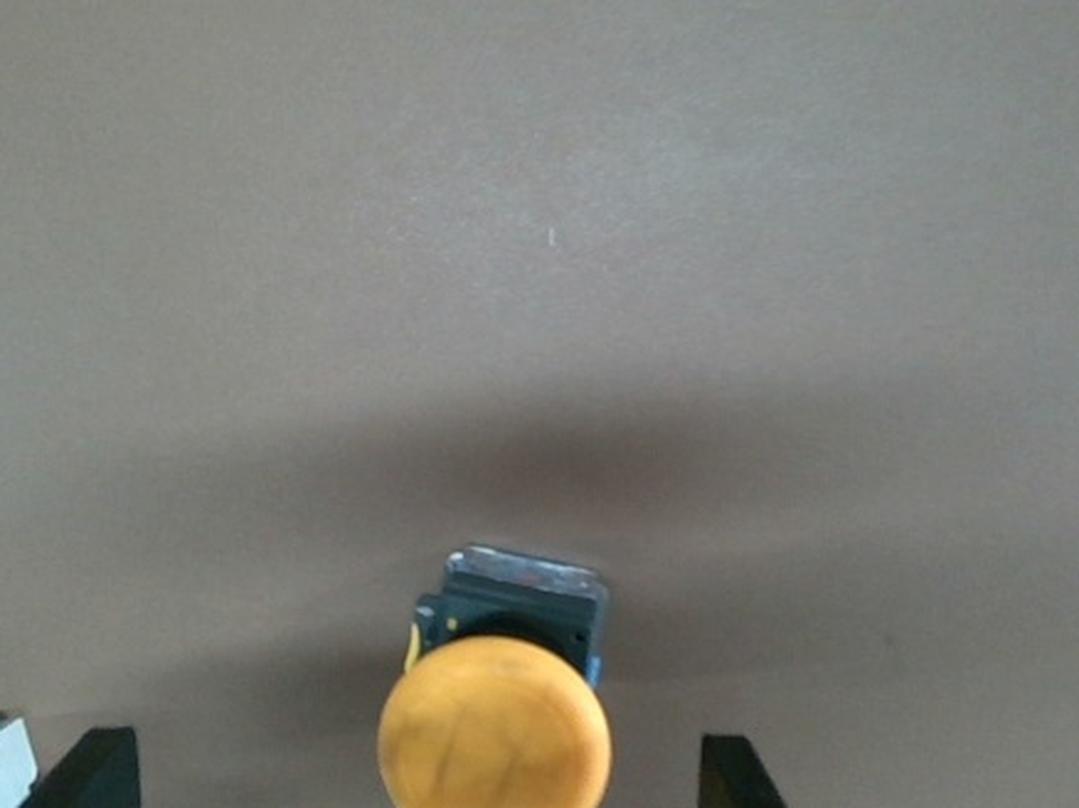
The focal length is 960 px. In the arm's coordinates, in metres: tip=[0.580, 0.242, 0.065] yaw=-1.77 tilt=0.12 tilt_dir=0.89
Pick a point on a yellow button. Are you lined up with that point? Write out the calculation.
Yellow button: pixel (496, 740)
Where the gripper would land: (428, 759)
Error right in the picture: about 0.012 m
Error up in the picture: about 0.006 m
Picture right, in the arm's axes = (cos(yaw), sin(yaw)) = (cos(-1.77), sin(-1.77)) = (-0.198, -0.980)
Picture up, in the arm's axes = (-sin(yaw), cos(yaw)) = (0.980, -0.198)
Move = error right * picture right + error up * picture up = 0.012 * (-0.198, -0.980) + 0.006 * (0.980, -0.198) = (0.004, -0.013) m
Goal = tip + move = (0.580, 0.242) + (0.004, -0.013) = (0.584, 0.229) m
Length of the move = sqrt(0.004^2 + (-0.013)^2) = 0.014 m
Lined up (within 0.02 m)? 0.014 < 0.02, so yes
